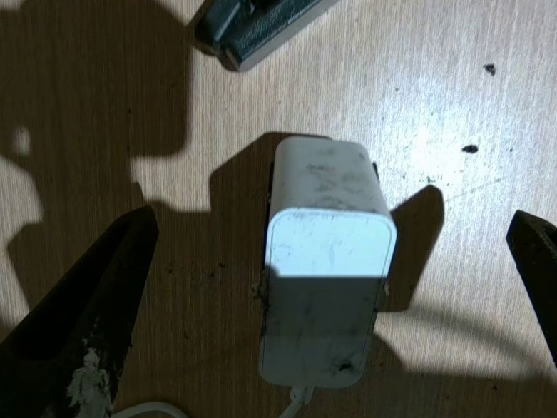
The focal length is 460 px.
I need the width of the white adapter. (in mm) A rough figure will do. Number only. 28
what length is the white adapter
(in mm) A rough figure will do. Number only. 66
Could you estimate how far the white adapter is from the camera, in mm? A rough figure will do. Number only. 103
